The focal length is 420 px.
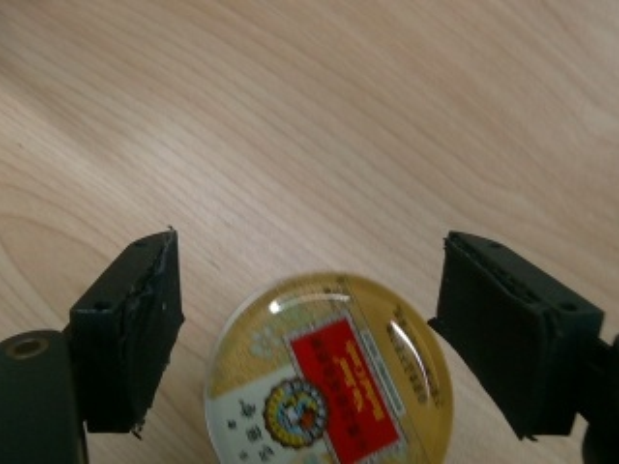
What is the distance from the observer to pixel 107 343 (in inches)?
2.44

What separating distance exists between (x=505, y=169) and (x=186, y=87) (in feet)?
0.432

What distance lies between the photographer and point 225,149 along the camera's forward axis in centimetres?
15.6

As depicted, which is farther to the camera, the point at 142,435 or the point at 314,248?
the point at 314,248

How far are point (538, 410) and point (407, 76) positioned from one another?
0.144 metres

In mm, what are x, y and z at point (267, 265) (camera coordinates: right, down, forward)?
(-15, 12, 148)

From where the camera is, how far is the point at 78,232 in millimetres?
137

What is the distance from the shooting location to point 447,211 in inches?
6.59

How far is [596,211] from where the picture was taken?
0.594 feet

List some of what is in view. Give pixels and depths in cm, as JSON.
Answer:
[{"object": "round gold-lidded tin", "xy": [329, 381], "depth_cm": 10.4}]

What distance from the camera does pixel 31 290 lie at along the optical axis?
0.130 meters

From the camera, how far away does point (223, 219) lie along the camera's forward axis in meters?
0.149

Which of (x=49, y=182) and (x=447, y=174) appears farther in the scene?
(x=447, y=174)

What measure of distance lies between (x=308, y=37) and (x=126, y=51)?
0.074m

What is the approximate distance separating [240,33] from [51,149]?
87 mm

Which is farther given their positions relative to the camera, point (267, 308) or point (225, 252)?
point (225, 252)

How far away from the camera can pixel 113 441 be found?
124 millimetres

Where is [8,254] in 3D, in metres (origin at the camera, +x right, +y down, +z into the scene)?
(-0.100, 0.007, 0.131)
